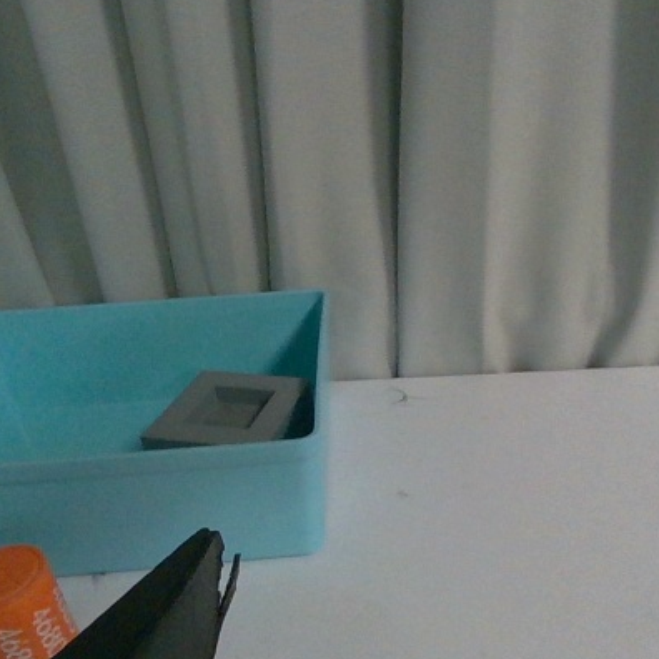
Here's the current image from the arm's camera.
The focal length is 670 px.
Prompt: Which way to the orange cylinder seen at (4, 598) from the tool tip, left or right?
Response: Left

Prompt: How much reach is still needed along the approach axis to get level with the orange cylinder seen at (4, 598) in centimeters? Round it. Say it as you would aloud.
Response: Fifteen centimetres

